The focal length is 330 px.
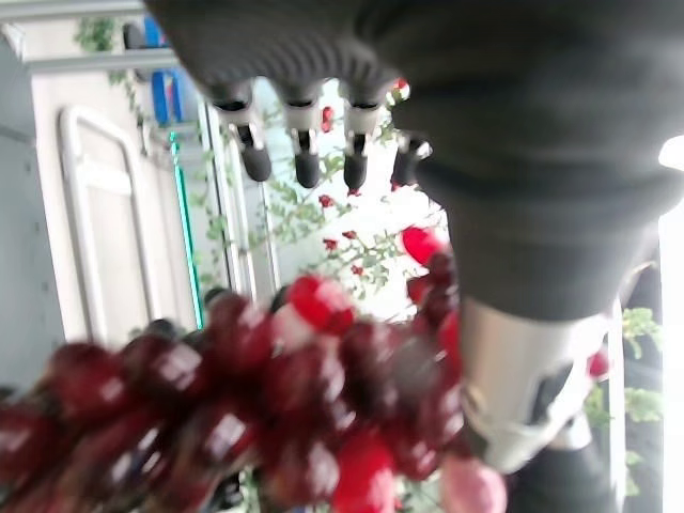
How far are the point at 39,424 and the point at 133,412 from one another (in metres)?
0.031

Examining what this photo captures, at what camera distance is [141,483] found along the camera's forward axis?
0.117 m

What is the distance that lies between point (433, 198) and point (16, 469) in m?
0.162

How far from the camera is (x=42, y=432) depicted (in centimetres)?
11.8

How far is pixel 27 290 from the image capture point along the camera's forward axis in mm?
477

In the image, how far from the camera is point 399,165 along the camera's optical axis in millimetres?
166

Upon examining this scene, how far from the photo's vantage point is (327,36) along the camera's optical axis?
75mm

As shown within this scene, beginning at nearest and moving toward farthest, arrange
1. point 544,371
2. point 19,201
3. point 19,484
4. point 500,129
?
point 500,129, point 544,371, point 19,484, point 19,201

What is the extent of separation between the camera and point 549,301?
0.236 ft

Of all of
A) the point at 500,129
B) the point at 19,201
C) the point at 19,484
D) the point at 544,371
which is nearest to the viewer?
the point at 500,129

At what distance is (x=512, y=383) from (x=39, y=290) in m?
0.645

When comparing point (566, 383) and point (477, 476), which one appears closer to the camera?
point (566, 383)

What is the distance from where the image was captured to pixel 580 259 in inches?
2.57

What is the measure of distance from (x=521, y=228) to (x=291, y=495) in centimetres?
12.2

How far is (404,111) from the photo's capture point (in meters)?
0.073

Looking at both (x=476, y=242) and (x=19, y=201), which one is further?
(x=19, y=201)

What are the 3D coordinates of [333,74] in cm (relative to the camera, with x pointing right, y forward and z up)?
(-0.4, 9.6, 5.8)

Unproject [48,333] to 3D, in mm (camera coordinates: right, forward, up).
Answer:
(-454, 504, -87)

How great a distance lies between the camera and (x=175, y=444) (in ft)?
0.401

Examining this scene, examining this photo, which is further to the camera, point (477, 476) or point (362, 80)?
point (477, 476)

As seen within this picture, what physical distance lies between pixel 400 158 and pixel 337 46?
0.293 feet

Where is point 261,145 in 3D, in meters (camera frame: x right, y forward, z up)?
(-0.043, 0.164, 0.064)

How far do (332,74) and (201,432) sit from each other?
12.6 cm
